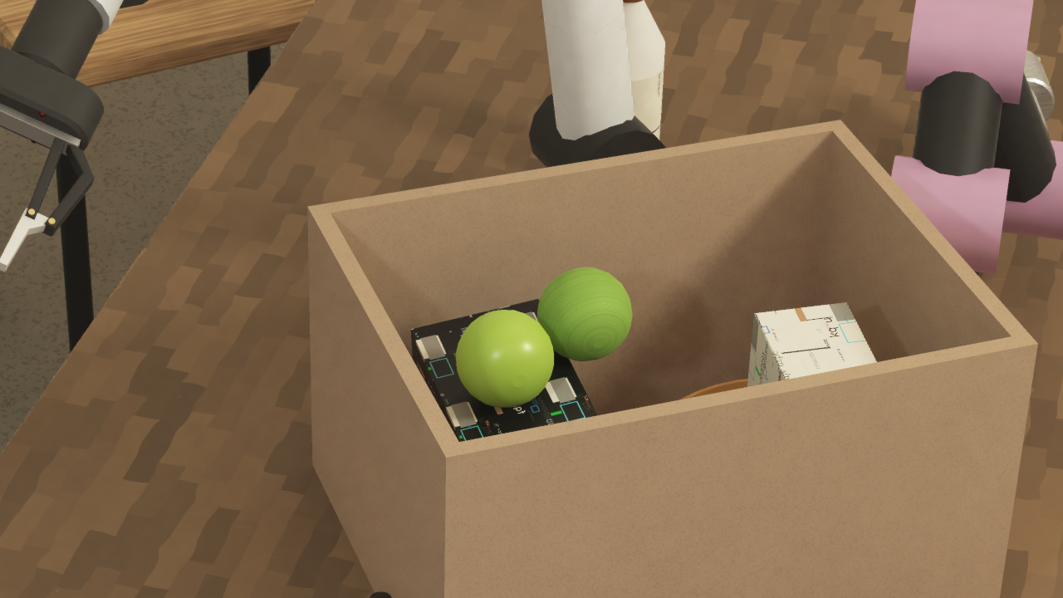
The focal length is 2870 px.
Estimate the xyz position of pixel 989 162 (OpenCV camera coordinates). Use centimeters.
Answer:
(32.9, -9.8, 205.8)

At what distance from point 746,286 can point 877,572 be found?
29.2 cm

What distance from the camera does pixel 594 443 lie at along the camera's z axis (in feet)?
5.757

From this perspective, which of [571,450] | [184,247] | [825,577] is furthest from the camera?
[184,247]

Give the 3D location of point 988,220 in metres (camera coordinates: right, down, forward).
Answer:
(0.324, -0.056, 2.030)

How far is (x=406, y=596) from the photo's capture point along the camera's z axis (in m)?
1.873

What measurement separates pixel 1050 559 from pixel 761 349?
10.27 inches

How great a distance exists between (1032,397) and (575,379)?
42.8 centimetres

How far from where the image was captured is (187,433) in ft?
6.900

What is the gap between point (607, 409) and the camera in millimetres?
2127

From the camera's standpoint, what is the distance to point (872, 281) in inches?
80.18

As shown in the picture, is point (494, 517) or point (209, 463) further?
point (209, 463)

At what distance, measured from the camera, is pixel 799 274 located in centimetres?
212.1

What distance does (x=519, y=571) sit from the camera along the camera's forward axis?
1.790 metres

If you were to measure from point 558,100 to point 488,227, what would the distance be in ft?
0.497

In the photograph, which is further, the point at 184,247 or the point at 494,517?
the point at 184,247

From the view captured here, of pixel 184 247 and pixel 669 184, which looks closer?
pixel 669 184

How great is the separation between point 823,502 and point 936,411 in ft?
0.305

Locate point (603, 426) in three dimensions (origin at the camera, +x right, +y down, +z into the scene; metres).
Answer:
(0.044, 0.078, 1.751)

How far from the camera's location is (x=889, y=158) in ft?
8.076

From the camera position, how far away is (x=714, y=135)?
8.154 ft

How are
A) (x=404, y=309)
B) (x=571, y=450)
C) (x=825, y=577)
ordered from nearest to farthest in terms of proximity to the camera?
(x=571, y=450)
(x=825, y=577)
(x=404, y=309)

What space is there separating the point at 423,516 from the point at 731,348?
0.417 m
